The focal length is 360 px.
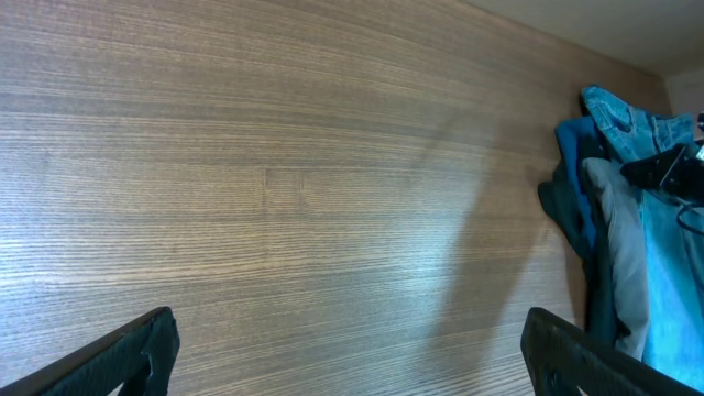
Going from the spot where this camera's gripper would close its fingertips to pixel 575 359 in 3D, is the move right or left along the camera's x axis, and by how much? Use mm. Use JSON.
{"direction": "right", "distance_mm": 47}

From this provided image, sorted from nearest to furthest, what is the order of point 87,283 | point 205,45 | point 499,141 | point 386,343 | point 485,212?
1. point 87,283
2. point 205,45
3. point 386,343
4. point 485,212
5. point 499,141

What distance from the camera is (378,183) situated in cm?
39.5

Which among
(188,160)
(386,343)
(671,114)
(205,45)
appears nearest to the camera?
(188,160)

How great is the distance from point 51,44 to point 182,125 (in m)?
0.110

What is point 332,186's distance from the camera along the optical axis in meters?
0.368

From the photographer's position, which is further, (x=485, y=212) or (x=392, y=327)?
(x=485, y=212)

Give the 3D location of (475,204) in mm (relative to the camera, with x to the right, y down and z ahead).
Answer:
(158, 6, 459)

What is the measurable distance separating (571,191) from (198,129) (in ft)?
1.651

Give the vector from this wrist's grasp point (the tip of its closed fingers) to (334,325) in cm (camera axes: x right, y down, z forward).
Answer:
(-1.6, 8.6, 24.4)

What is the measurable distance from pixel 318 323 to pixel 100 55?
297 millimetres

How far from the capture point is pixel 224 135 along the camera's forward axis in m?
0.327

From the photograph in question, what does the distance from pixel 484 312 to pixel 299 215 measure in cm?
25.7

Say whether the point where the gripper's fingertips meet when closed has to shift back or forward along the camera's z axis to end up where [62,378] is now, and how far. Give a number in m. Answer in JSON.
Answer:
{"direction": "back", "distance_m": 0.036}

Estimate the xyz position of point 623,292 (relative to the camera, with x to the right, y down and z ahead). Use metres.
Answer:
(0.367, 0.126, 0.480)

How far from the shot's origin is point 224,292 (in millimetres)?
301

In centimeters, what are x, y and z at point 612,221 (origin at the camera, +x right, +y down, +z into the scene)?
(36.7, 3.2, 50.1)

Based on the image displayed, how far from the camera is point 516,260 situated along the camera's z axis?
473 mm

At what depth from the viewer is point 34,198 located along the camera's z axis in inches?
10.01

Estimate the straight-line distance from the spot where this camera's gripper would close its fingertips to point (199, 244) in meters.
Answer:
0.241

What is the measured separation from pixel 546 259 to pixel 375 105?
0.326 meters

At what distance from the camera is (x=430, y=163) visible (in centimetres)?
43.6

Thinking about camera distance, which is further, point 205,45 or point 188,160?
point 205,45

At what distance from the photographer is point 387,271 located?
1.241 ft

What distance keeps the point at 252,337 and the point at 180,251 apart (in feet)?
0.308

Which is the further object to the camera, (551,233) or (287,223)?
(551,233)

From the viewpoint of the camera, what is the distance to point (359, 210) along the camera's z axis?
0.377 metres
